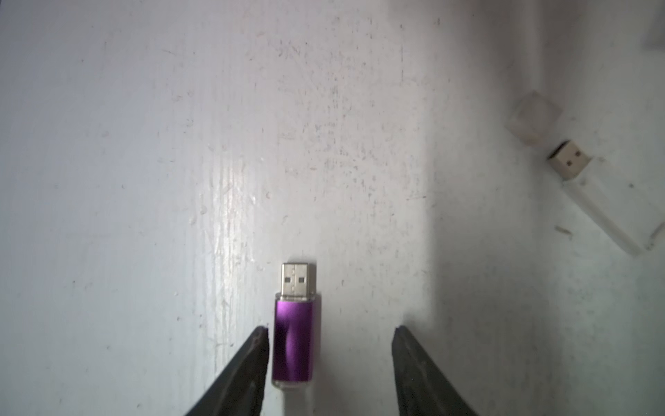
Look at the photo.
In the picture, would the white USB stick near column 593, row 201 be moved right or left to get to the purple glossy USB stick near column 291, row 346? left
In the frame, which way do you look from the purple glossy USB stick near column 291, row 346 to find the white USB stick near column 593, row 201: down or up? up
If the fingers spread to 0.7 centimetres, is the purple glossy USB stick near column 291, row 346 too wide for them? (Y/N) Y.
